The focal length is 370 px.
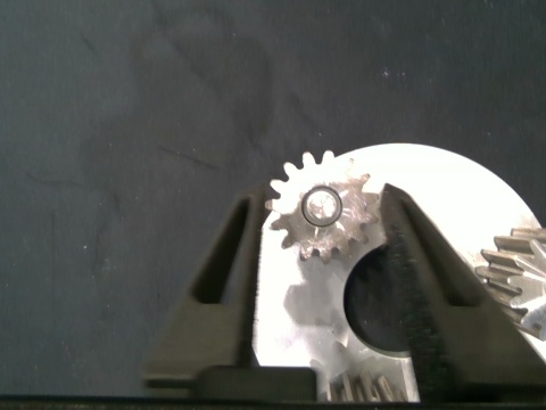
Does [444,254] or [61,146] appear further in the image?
[61,146]

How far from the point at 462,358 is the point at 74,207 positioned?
17.6 centimetres

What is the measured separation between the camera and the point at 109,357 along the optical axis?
6.98 inches

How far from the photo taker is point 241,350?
2.84 inches

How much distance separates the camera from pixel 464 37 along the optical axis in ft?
0.55

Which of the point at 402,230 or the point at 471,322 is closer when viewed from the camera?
the point at 471,322

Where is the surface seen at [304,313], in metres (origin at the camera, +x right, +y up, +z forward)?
(0.014, -0.048, 0.164)

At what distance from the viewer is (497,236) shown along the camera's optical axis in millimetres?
153

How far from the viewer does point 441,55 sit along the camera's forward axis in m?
0.17

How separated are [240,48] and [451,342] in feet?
0.51

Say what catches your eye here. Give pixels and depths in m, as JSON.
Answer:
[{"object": "white disc", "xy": [449, 199], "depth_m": 0.157}]

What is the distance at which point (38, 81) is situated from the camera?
186 millimetres

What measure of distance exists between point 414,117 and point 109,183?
0.486 feet

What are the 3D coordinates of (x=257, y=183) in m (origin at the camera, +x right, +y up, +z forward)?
(-0.007, 0.010, 0.174)

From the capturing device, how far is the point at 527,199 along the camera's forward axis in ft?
0.54

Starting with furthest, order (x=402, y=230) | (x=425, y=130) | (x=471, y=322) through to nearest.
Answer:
1. (x=425, y=130)
2. (x=402, y=230)
3. (x=471, y=322)

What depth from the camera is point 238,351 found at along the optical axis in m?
0.07
